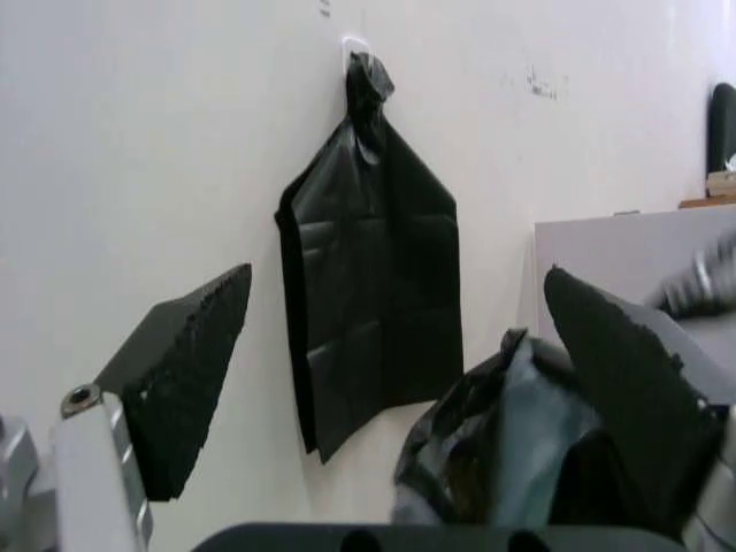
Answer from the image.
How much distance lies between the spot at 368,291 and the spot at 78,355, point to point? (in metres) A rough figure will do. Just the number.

0.35

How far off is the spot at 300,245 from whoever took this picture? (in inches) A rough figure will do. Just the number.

19

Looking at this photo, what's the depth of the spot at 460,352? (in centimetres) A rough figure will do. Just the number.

63

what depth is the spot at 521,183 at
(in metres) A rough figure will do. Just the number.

0.80

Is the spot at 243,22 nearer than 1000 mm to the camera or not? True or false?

true

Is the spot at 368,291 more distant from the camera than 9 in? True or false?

true

